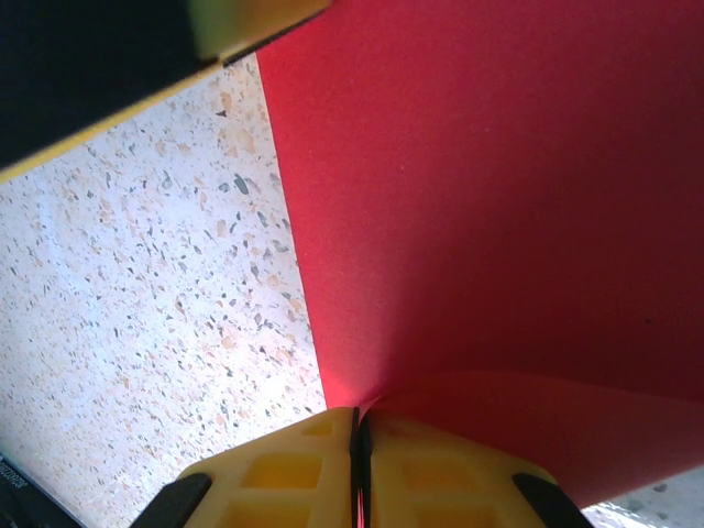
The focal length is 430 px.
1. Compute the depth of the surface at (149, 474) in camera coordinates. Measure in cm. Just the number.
19.5
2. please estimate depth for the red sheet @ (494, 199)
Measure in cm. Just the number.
7.2
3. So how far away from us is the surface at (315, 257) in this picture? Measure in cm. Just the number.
9.6
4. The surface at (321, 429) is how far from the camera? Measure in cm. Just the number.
7.9
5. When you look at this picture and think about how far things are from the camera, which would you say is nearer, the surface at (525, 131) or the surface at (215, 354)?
surface at (525, 131)
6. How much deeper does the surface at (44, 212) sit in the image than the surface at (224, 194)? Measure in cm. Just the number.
5.1
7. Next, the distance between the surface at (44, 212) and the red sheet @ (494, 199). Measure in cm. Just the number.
16.0
